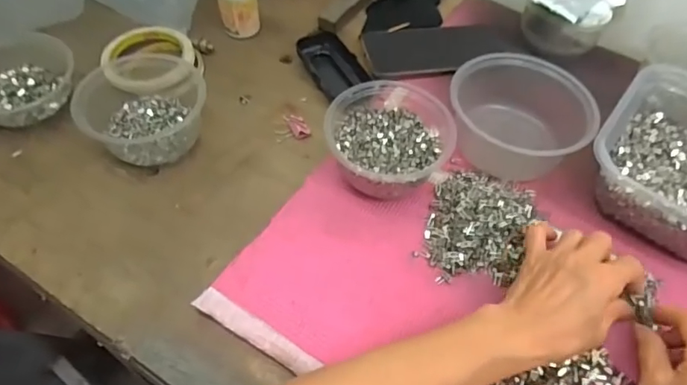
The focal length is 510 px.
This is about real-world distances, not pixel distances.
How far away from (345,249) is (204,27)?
0.34 meters

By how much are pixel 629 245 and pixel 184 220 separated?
0.41 m

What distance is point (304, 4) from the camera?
64.7cm

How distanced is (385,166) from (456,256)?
0.10 m

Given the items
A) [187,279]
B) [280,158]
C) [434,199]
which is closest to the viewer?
[187,279]

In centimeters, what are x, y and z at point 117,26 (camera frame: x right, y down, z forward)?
(-28.7, -21.1, 66.3)

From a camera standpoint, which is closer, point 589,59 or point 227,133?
point 227,133

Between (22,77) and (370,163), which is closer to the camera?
(370,163)

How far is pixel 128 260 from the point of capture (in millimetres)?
437

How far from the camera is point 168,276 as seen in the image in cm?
43.0

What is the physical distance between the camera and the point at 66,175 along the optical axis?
1.598ft

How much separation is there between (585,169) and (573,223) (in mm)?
54

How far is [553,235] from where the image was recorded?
43.1 centimetres

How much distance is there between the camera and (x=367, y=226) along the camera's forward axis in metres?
0.46

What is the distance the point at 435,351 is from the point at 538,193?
0.23 m

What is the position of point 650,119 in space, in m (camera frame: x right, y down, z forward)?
(0.309, -0.074, 0.502)

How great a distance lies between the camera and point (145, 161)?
493 mm

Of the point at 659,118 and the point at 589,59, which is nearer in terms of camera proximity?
the point at 659,118

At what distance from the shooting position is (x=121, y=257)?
0.44 m

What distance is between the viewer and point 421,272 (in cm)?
43.9

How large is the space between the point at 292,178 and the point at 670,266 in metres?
0.36

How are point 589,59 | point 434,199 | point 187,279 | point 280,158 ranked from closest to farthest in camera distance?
1. point 187,279
2. point 434,199
3. point 280,158
4. point 589,59

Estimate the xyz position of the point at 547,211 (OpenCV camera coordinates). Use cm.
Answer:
(19.9, 1.8, 48.7)
